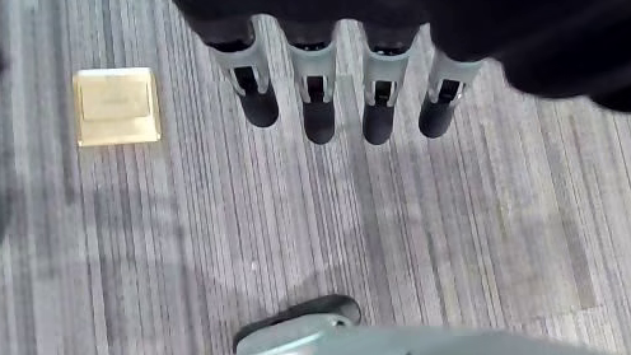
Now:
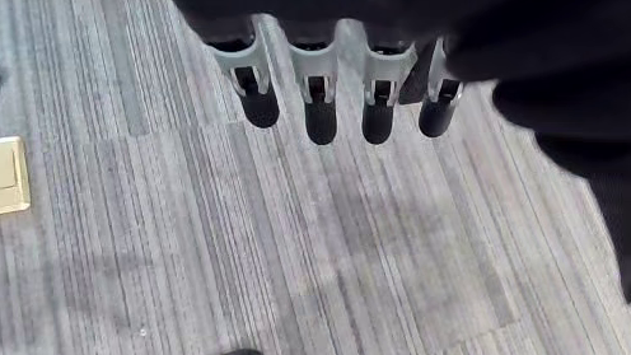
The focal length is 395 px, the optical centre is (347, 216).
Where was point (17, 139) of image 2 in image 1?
[149, 71]
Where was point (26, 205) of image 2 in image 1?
[157, 136]
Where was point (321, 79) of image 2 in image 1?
on the gripper
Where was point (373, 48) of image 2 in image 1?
on the gripper
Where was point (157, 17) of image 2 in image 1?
out of view
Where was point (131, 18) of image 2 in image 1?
out of view
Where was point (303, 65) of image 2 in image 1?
on the gripper
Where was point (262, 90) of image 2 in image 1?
on the gripper
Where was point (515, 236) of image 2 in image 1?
[610, 221]
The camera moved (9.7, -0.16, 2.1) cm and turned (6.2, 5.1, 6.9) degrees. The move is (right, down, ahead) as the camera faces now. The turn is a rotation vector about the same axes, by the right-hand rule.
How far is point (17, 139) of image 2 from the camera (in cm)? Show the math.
In image 1: (149, 71)
Lens distortion: small
Without the rotation = (149, 71) rotated by (-6.2, -5.1, -6.9) degrees = (96, 139)
Shift in x = 96 - 17 = 79 px
Pixels from centre = 96 - 347 = -251 px
Depth = (focal length * move right - pixels from centre * move ahead) / shift = (395 * 9.7 - (-251) * 2.1) / 79 = (3831.5 - (-527.1)) / 79 = 4358.6 / 79 = 55.2 cm
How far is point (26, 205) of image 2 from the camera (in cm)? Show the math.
In image 1: (157, 136)
Lens distortion: small
Without the rotation = (157, 136) rotated by (-6.2, -5.1, -6.9) degrees = (108, 203)
Shift in x = 108 - 26 = 82 px
Pixels from centre = 108 - 347 = -239 px
Depth = (focal length * move right - pixels from centre * move ahead) / shift = (395 * 9.7 - (-239) * 2.1) / 82 = (3831.5 - (-501.9)) / 82 = 4333.4 / 82 = 52.8 cm
